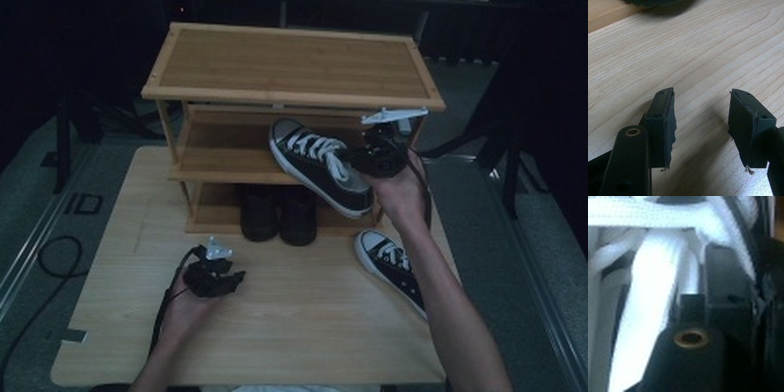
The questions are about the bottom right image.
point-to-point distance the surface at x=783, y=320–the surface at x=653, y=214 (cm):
4.8
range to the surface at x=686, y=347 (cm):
7.2
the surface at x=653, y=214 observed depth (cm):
11.0
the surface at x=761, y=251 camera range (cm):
10.5
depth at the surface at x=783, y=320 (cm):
7.9
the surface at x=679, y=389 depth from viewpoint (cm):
6.4
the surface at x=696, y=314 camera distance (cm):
8.7
